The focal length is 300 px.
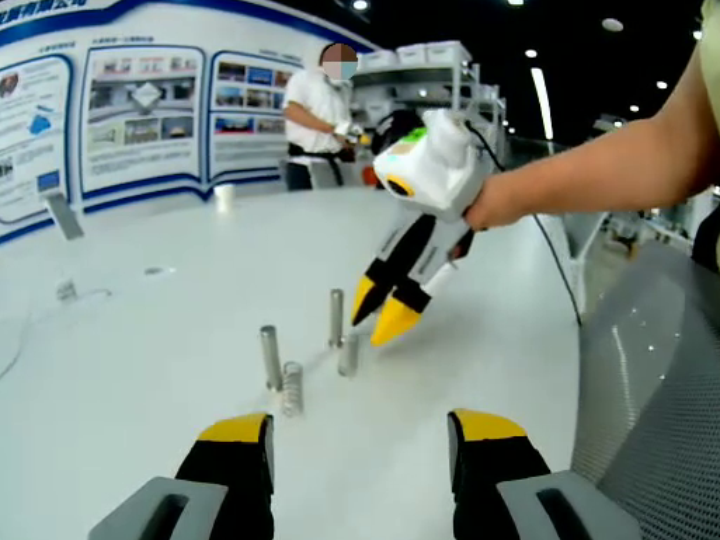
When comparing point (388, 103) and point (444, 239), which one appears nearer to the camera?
point (444, 239)

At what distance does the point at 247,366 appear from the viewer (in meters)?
0.24

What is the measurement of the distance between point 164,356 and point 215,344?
5.6cm

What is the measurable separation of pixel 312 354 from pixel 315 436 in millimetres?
97

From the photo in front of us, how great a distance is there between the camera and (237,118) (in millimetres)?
2105

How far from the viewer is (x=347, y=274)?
454 millimetres

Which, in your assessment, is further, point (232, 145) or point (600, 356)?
point (232, 145)

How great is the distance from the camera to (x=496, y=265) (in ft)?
1.75

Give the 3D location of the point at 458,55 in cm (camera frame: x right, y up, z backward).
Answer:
(81.2, 176.5, -187.8)

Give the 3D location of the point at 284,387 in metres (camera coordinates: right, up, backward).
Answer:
(-0.062, -0.096, -0.224)

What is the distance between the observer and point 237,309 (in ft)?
1.11

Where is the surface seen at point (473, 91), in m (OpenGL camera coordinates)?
(1.198, 1.875, -2.555)

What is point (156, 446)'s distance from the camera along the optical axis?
0.15 meters

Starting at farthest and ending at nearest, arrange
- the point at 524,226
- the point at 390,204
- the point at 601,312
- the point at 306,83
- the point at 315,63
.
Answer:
the point at 315,63, the point at 306,83, the point at 390,204, the point at 524,226, the point at 601,312

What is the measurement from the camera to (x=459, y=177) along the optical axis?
0.702 feet

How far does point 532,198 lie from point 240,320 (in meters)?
0.33

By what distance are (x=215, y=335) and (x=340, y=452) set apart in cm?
18.6

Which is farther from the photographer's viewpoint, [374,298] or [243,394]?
[374,298]

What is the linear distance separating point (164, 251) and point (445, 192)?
55.4 centimetres

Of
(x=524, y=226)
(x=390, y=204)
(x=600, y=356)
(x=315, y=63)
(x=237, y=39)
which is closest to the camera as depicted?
(x=600, y=356)

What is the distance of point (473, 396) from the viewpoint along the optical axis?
0.22 meters

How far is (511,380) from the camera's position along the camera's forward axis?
0.781ft

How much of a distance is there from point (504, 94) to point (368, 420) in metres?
5.13
